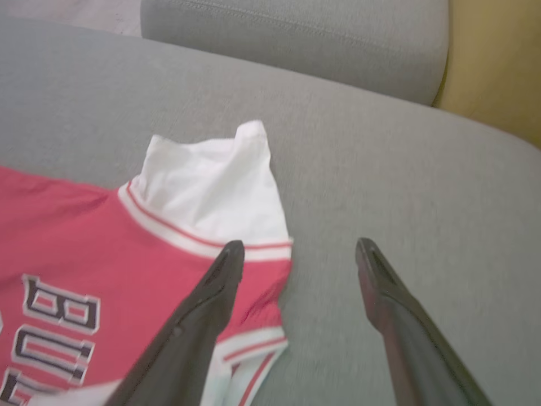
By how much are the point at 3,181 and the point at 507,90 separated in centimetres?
62.9

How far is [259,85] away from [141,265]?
23.2 cm

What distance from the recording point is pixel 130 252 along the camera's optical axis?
0.770ft

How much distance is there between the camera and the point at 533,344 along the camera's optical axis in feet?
0.68

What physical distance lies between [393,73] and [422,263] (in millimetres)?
392

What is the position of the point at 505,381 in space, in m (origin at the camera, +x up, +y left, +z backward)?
(-0.145, -0.191, -0.194)

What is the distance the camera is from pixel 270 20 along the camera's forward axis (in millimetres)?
487

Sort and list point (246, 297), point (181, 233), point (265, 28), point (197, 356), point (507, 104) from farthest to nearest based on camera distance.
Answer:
point (265, 28)
point (507, 104)
point (181, 233)
point (246, 297)
point (197, 356)

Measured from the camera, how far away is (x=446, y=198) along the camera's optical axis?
0.878 feet

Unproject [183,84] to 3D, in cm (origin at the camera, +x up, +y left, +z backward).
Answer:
(13.3, 9.7, -33.3)

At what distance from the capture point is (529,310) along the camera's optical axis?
22.0 cm

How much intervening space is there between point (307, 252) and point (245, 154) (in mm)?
108

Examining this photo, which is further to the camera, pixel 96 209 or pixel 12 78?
pixel 12 78

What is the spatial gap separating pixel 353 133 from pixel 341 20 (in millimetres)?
286

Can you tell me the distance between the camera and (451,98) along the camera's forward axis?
1.581 feet

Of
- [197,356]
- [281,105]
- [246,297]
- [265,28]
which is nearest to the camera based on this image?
[197,356]

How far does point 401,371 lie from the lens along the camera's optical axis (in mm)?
62

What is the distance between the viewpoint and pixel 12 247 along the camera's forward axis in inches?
9.24

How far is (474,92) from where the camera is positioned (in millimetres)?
431

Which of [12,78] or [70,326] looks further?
[12,78]

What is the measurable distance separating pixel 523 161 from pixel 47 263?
0.49 m

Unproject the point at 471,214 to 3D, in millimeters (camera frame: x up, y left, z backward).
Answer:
(-11, -202, -261)
